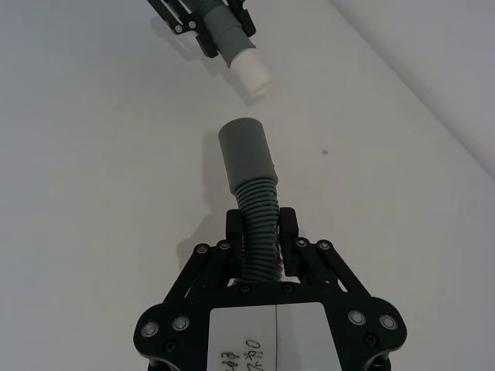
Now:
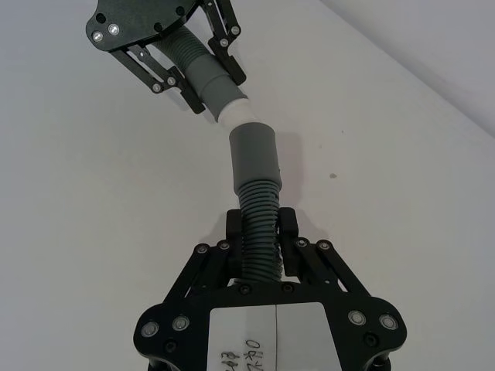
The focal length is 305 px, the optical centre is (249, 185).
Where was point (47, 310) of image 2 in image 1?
[43, 238]
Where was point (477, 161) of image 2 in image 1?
[442, 156]
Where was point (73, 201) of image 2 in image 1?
[75, 139]
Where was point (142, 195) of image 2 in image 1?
[146, 144]
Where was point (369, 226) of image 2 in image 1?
[349, 197]
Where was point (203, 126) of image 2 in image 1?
[210, 89]
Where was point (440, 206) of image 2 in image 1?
[409, 189]
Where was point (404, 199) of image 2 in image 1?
[381, 178]
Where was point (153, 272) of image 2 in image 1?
[152, 214]
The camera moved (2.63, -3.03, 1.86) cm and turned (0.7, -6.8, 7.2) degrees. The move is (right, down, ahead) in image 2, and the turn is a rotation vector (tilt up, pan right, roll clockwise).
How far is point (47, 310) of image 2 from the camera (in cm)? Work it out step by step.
Match in image 1: (43, 238)
Lens distortion: small
Without the rotation = (43, 238) rotated by (-0.7, 6.8, -7.2) degrees = (99, 260)
Shift in x = 99 - 47 = 52 px
Pixels from centre = 99 - 249 = -150 px
Depth = (focal length · move right - pixels from centre · move ahead) / shift = (305 · 2.63 - (-150) · 1.86) / 52 = (802.15 - (-279)) / 52 = 1081.15 / 52 = 20.8 cm
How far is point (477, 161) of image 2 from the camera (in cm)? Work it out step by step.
Match in image 1: (442, 156)
Lens distortion: small
Without the rotation = (442, 156) rotated by (-0.7, 6.8, -7.2) degrees = (491, 129)
Shift in y = 129 - 161 = -32 px
Pixels from centre = 129 - 185 = -56 px
Depth = (focal length · move down - pixels from centre · move ahead) / shift = (305 · (-3.03) - (-56) · 1.86) / (-32) = (-924.15 - (-104.16)) / (-32) = -819.99 / (-32) = 25.6 cm
